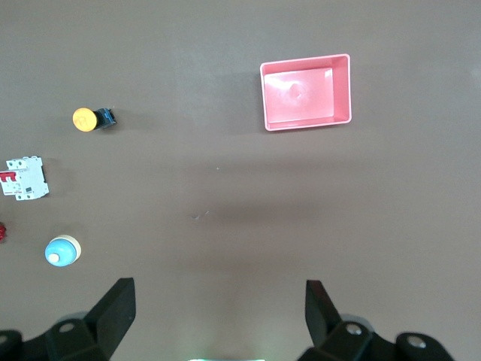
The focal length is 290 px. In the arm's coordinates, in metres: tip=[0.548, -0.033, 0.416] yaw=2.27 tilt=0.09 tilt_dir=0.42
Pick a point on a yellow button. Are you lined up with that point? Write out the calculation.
Yellow button: at (84, 116)
Spot straight below the gripper: (240, 169)
Gap right in the image ≈ -0.255 m
Gap up in the image ≈ 0.102 m
Image right, in the arm's axes = (cos(yaw), sin(yaw)) = (cos(2.27), sin(2.27)) = (-0.644, 0.765)
Image up, in the arm's axes = (-sin(yaw), cos(yaw)) = (-0.765, -0.644)
Move = gap right × image right + gap up × image up = -0.255 × (-0.644, 0.765) + 0.102 × (-0.765, -0.644) = (0.086, -0.261) m
New position = tip + move = (0.548, -0.033) + (0.086, -0.261) = (0.634, -0.294) m
Length of the move = √(0.086² + (-0.261)²) = 0.275 m
Lined up (within 0.02 m)? 0.275 ≥ 0.02, so no
